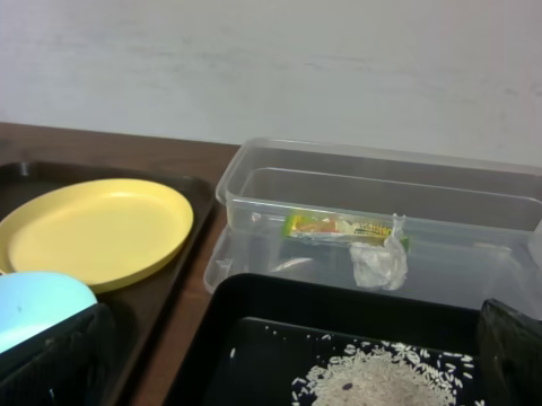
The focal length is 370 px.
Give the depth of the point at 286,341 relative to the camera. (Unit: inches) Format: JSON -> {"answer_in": 11}
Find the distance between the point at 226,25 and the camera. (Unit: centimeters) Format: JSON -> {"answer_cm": 52}
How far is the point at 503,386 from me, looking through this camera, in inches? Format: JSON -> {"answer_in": 3}
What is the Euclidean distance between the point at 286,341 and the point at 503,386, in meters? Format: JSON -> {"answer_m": 0.22}
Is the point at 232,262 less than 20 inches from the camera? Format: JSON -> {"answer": true}
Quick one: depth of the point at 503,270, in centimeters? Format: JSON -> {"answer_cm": 29}
